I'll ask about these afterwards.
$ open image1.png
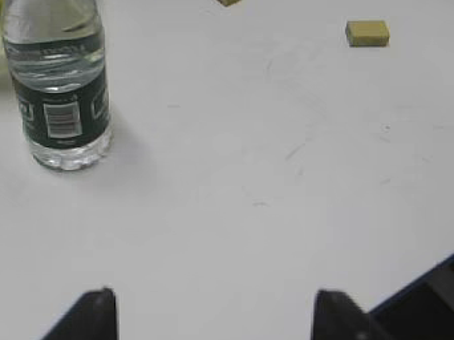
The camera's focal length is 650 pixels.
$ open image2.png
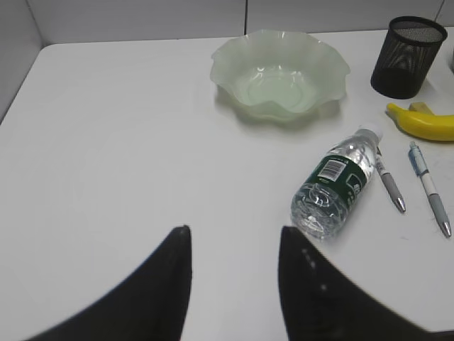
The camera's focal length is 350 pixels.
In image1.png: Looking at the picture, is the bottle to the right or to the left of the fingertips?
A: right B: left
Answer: B: left
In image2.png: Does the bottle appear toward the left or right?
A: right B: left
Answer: A: right
